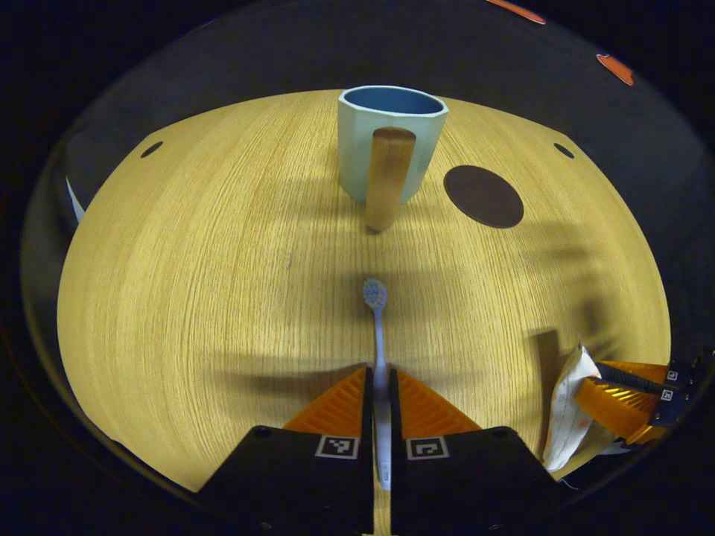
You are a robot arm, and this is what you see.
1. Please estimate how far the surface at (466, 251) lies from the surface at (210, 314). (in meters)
Approximately 0.230 m.
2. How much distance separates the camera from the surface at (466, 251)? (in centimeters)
Approximately 19.5 cm.
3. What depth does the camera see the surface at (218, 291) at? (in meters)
Approximately 0.178 m.
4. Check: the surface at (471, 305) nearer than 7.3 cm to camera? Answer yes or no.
No.
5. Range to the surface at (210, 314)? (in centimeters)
Approximately 16.9 cm.
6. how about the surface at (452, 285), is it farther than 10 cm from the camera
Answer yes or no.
Yes.
